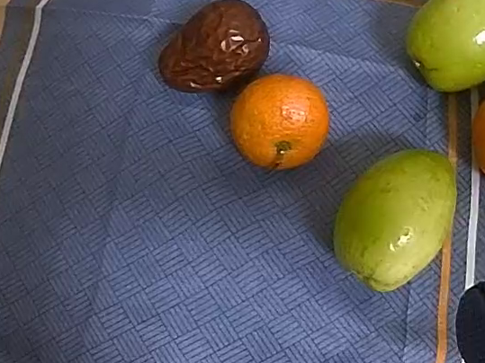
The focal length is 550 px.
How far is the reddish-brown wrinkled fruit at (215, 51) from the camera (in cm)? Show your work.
True size ≈ 4.3 cm
Endpoints: (178, 89), (257, 11)
Size in the image = √((257 − 178)² + (89 − 11)²) = 111 px
Distance from the camera = focal length × true size / size in the image = 550 × 4.3 / 111 = 21.3 cm
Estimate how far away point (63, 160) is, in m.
0.224
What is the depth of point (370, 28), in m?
0.225
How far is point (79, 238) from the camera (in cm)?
21.0
